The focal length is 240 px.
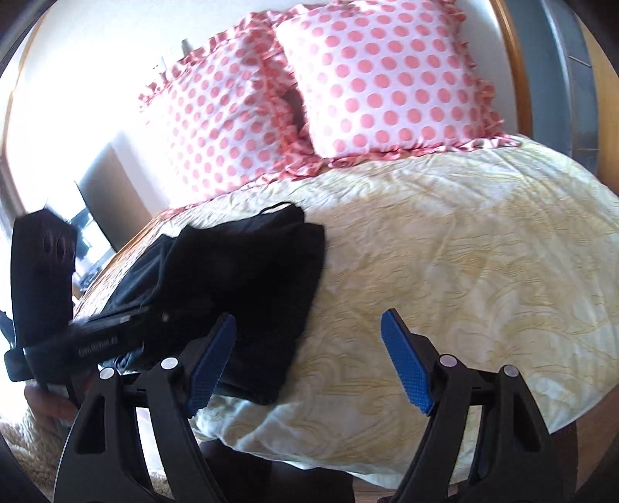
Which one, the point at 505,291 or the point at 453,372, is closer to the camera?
the point at 453,372

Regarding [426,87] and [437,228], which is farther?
[426,87]

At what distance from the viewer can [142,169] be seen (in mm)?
736

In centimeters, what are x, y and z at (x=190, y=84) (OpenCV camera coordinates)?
(-31.1, -43.8, 45.5)

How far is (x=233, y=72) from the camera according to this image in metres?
0.43

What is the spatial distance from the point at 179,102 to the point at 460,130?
675 millimetres

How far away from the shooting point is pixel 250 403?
14.0 centimetres

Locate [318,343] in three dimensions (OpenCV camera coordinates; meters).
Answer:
(0.007, 0.066, 0.164)

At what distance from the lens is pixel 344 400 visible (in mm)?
129

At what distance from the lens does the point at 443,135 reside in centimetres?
36.0

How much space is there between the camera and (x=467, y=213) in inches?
8.68

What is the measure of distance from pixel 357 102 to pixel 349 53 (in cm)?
10.5

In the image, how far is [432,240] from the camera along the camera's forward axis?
209 millimetres

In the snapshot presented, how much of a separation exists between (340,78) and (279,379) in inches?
18.64

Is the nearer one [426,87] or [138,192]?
[426,87]

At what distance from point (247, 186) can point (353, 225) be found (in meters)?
0.36

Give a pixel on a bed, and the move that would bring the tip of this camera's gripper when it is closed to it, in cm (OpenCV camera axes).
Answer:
(483, 252), offset (15.8, -3.7, 4.7)

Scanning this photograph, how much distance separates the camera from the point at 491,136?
35.4 centimetres
